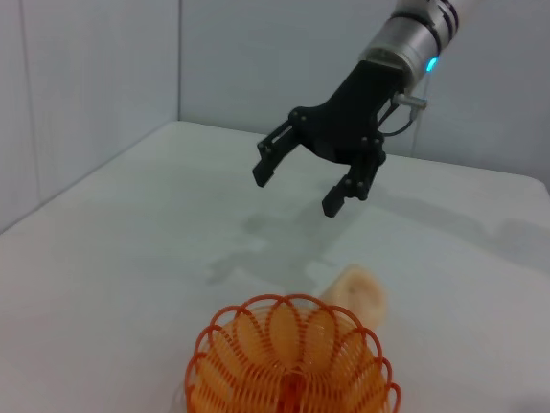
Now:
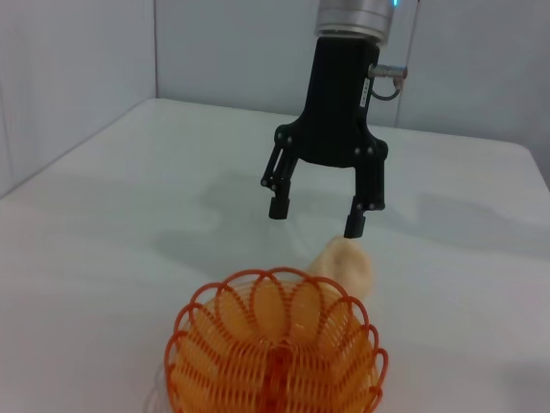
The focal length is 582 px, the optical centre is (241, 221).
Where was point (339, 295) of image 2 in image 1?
[354, 325]
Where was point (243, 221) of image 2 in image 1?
[260, 246]
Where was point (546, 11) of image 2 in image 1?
out of view
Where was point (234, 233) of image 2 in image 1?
[250, 257]
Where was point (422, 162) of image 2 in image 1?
[437, 194]
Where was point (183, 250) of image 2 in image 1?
[201, 272]
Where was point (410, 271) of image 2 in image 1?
[423, 303]
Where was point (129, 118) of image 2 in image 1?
[151, 139]
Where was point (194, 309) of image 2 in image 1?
[214, 331]
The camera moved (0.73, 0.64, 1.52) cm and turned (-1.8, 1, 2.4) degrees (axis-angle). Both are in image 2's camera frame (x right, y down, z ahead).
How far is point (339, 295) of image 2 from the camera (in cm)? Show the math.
Match in image 1: (354, 325)
Lens distortion: small
Without the rotation = (354, 325) rotated by (1.8, -1, -2.4) degrees = (347, 301)
Shift in x = 347 - 339 = 8 px, too small to triangulate
Depth ≈ 42.2 cm
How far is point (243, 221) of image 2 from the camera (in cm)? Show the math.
Match in image 1: (260, 246)
Lens distortion: small
Without the rotation = (260, 246) rotated by (1.8, -1, -2.4) degrees = (250, 227)
Shift in x = 250 - 243 = 7 px, too small to triangulate
Depth ≈ 60.5 cm
